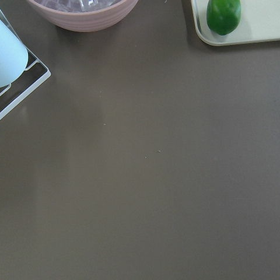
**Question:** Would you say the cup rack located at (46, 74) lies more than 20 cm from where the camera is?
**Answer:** Yes

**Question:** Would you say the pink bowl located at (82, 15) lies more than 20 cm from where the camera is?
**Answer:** Yes

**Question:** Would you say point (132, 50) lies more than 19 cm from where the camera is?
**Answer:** Yes

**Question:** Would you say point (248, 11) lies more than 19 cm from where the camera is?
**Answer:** Yes

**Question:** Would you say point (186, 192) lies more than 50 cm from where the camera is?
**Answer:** No

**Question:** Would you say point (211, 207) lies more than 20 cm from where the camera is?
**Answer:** Yes

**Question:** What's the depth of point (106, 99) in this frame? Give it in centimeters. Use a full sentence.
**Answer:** Point (106, 99) is at a depth of 41.5 cm.

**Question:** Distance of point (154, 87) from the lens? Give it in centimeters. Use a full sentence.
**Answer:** The camera is separated from point (154, 87) by 42.3 cm.

